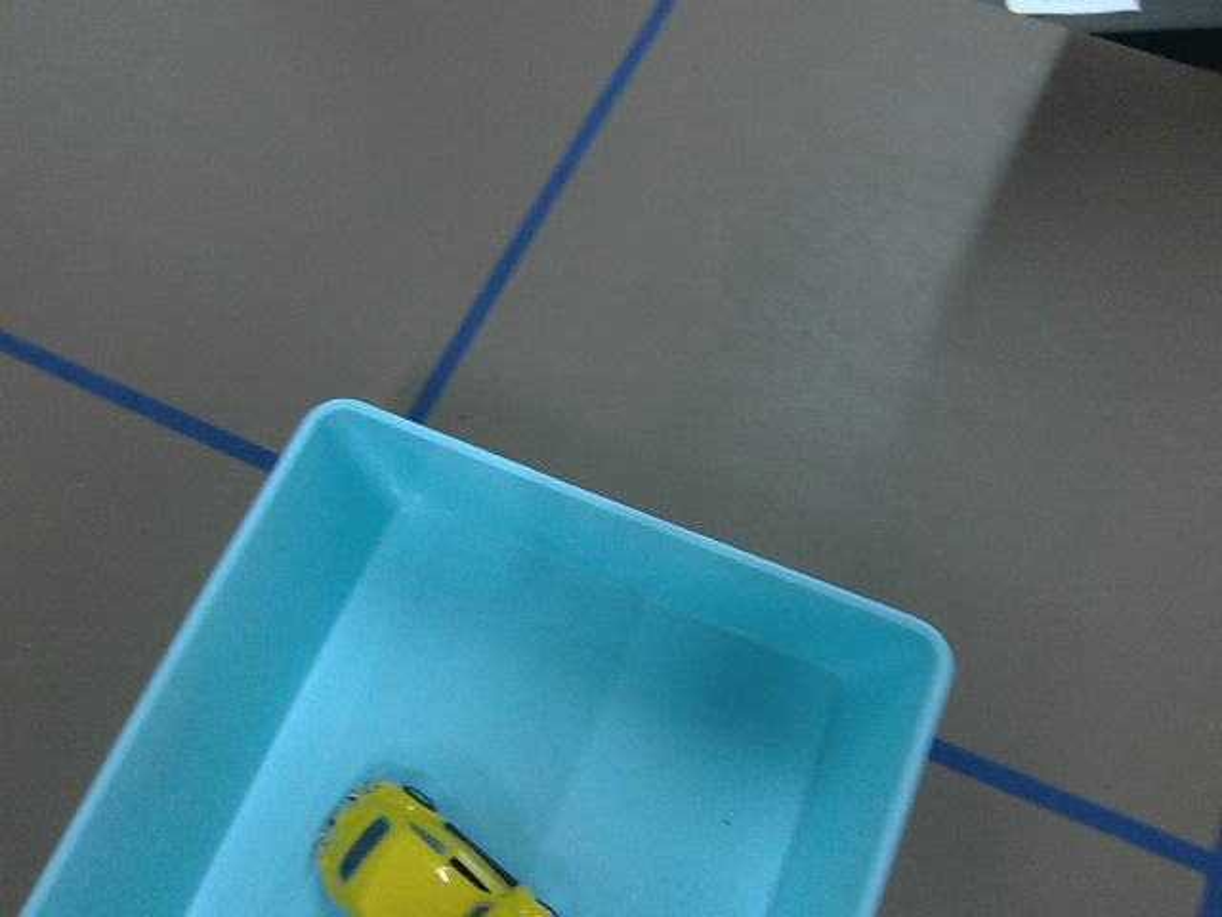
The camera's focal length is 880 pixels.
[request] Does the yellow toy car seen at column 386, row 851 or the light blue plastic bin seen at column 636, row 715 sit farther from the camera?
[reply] the light blue plastic bin
